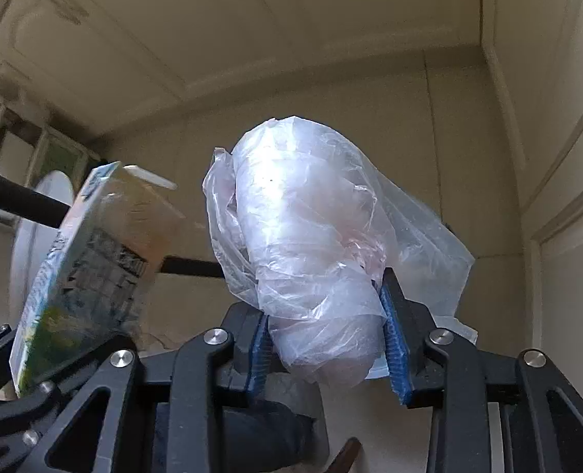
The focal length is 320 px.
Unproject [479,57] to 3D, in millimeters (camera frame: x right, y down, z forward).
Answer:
(468, -442, 601)

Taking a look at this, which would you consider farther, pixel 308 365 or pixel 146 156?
pixel 146 156

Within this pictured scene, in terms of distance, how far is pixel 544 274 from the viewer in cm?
39.7

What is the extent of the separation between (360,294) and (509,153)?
67.5 cm

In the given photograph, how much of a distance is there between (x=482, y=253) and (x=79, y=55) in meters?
1.172

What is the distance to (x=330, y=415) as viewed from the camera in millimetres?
617

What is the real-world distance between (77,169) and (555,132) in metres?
1.512

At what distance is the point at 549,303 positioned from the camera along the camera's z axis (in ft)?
1.182

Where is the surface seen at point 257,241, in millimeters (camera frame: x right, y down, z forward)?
(-11, 2, 107)

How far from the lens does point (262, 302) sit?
10.1cm

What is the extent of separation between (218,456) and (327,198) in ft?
0.289

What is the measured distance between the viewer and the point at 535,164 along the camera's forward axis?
386mm

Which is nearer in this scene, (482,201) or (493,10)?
(493,10)

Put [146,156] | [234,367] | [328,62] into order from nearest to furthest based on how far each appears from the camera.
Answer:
[234,367] < [328,62] < [146,156]

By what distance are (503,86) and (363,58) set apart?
0.358m

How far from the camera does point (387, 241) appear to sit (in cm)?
12.2

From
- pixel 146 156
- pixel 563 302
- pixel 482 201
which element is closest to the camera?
pixel 563 302

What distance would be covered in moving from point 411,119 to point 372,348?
0.708m

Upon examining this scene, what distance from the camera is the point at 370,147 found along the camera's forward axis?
2.331 ft

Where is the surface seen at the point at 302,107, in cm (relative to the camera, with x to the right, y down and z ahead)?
(2.6, -34.9, 81.6)

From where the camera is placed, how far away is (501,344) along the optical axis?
0.507m

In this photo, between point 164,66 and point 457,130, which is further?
point 164,66

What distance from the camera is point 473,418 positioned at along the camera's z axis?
2.01 inches
